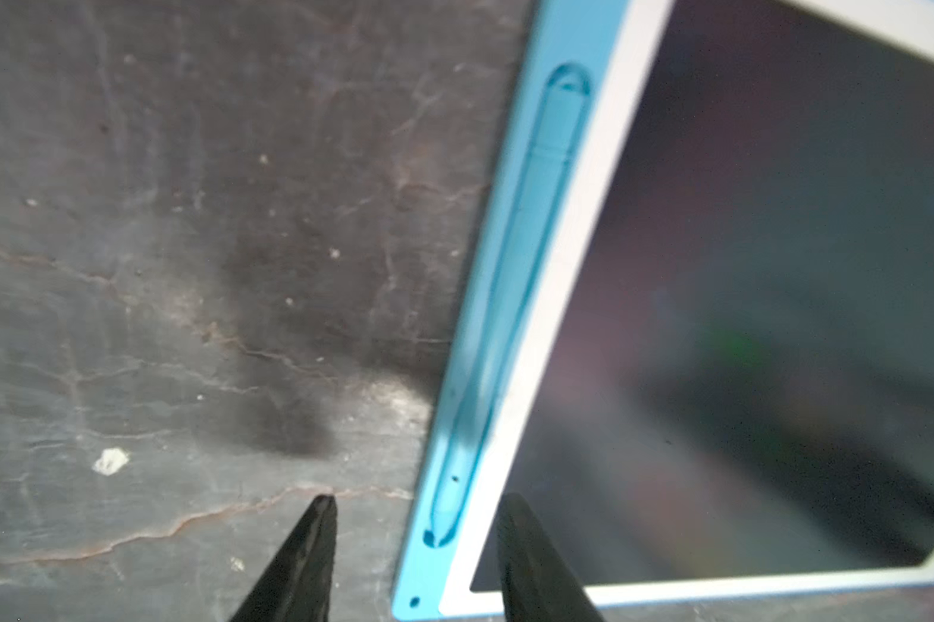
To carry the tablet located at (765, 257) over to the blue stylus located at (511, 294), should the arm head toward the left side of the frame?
yes
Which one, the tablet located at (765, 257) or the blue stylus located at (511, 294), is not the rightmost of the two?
the blue stylus
